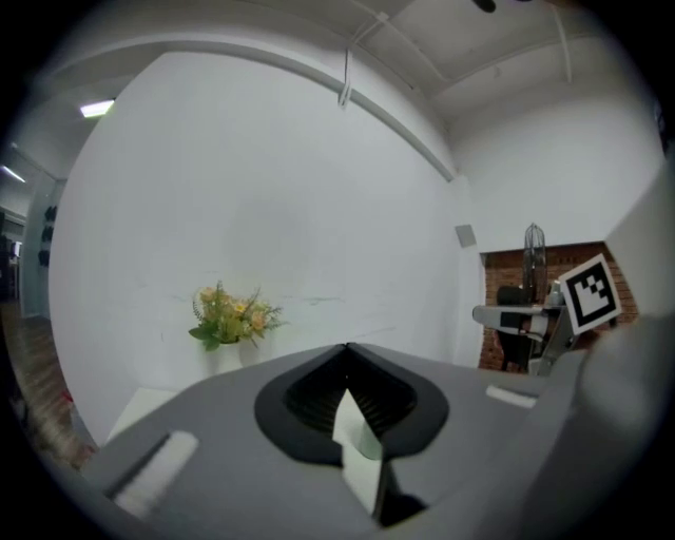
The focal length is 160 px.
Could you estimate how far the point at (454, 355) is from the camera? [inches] It's 46.0 in away.
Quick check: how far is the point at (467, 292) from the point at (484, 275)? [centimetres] Best guess: 27.1 cm.
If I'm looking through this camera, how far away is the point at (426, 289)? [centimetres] Maybe 88.6 cm.
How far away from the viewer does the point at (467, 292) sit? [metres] 1.215 m, roughly.
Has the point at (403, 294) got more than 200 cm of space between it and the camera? No.
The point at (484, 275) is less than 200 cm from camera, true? Yes.
